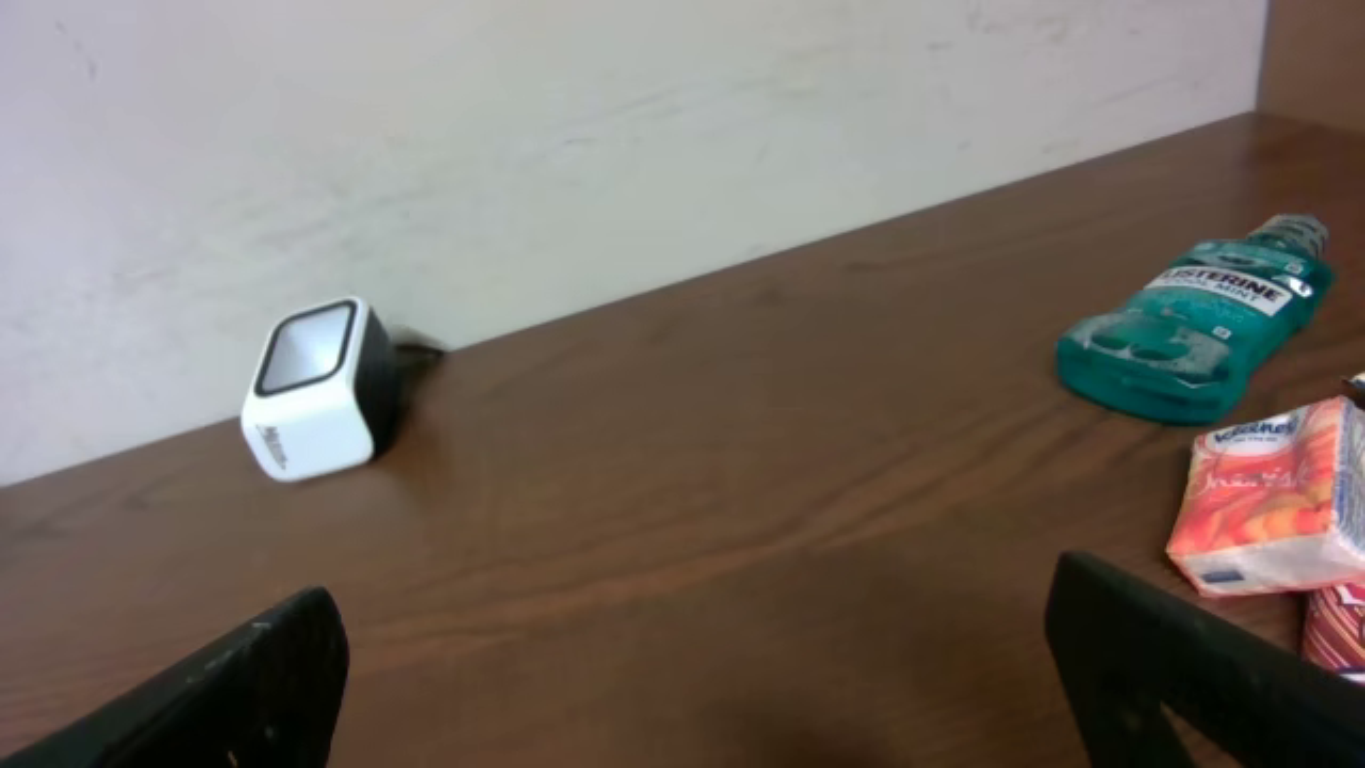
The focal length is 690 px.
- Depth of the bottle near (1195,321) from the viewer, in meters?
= 0.323
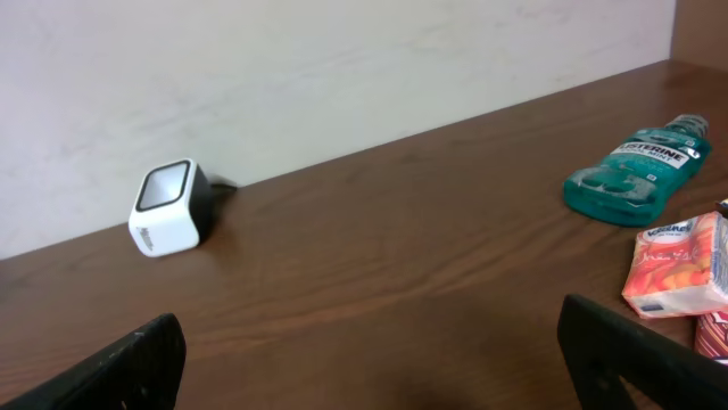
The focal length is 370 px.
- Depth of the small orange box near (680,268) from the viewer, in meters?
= 0.232
